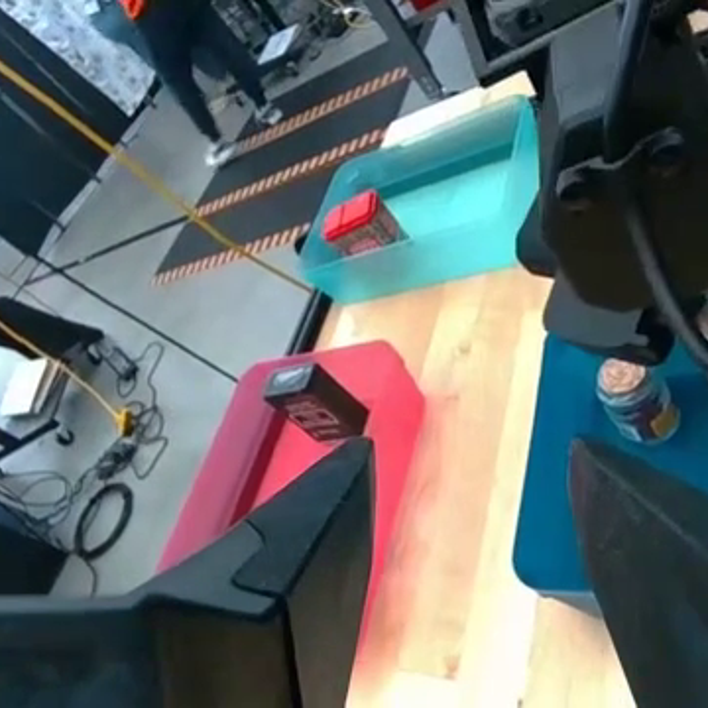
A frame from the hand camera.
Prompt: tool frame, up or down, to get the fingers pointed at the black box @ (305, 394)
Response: Down

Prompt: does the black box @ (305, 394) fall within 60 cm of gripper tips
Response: Yes

